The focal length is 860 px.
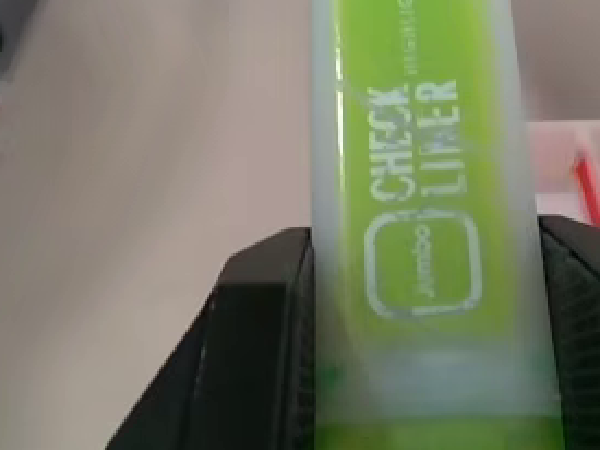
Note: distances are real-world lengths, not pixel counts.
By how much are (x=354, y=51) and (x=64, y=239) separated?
119 mm

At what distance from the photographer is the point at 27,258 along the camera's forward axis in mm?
199

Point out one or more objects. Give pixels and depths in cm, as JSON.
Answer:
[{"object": "lime-green highlighter", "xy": [413, 324], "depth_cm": 8.6}]

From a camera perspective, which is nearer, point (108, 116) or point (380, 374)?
point (380, 374)

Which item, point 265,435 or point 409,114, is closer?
point 265,435

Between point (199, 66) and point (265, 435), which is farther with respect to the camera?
point (199, 66)

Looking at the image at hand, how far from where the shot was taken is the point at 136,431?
6.6 centimetres

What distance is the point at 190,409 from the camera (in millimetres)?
66

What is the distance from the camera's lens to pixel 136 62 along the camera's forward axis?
0.235 metres

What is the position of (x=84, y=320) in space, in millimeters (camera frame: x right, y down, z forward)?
(-46, 20, 190)

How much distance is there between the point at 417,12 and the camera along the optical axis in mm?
103

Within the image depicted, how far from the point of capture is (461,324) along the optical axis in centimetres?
8.6

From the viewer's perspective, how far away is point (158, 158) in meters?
0.215

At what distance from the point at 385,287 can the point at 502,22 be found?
0.124 ft

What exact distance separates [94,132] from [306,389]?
0.522 ft

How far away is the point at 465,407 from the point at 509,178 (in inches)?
1.02

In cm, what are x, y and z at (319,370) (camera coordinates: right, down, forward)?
(0.2, 1.4, 8.6)

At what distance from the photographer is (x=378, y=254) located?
9.0cm
